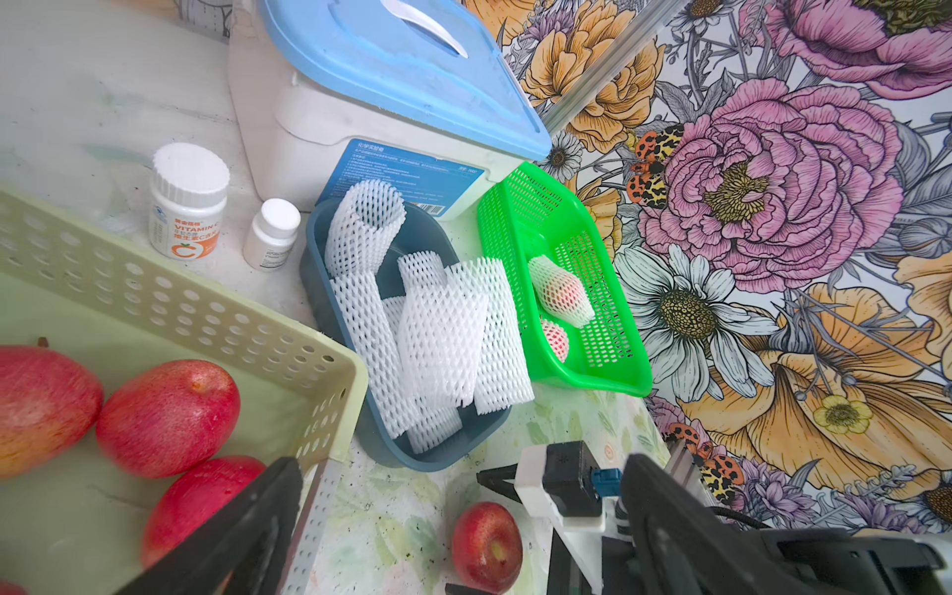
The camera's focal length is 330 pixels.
Does the TCP fall short of the beige basket seen at (206,310) after 3 inches along its heading? Write 1 for yes and 0 for no. 1
left or right for the beige basket seen at (206,310)
Tell me briefly. Left.
